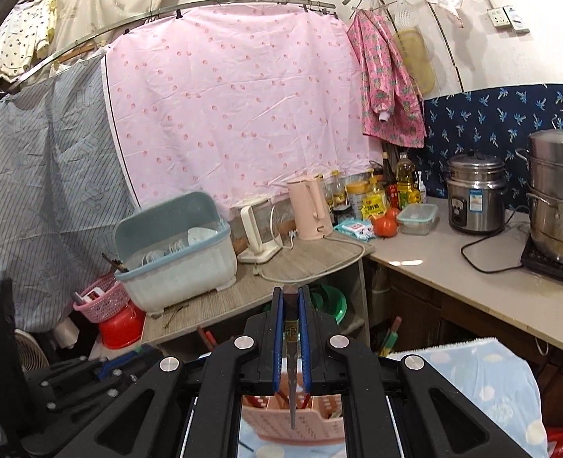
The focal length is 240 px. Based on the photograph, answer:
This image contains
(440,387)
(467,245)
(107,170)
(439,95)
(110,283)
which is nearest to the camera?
(440,387)

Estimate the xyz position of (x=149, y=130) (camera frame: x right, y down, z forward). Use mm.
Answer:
(-513, -382, 778)

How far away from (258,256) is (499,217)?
908 mm

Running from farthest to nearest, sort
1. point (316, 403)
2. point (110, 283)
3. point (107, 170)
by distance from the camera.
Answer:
point (110, 283), point (107, 170), point (316, 403)

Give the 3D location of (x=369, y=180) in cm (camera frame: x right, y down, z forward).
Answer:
(37.9, -21.2, 99.4)

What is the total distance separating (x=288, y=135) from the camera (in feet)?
3.269

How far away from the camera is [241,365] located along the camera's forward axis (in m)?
0.069

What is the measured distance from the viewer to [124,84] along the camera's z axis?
68.1cm

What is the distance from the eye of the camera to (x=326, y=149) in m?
1.089

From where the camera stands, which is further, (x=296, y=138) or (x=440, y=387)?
(x=296, y=138)

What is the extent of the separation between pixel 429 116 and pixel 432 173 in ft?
1.045

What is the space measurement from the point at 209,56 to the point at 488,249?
1.248 meters

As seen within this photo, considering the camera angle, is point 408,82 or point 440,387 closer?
point 440,387

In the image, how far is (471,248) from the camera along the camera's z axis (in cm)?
59.9

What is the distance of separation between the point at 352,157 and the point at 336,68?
1.589 feet

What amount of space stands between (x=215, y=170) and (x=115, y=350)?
795mm

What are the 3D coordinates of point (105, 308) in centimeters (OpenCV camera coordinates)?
(-63.1, 27.6, 66.1)

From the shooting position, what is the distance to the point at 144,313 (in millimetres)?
764

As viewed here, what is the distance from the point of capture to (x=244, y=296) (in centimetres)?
69.5

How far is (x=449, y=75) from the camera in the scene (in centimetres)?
76.7

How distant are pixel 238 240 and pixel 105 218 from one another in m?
0.578

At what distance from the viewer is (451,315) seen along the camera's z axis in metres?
0.591

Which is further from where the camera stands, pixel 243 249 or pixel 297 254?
pixel 243 249
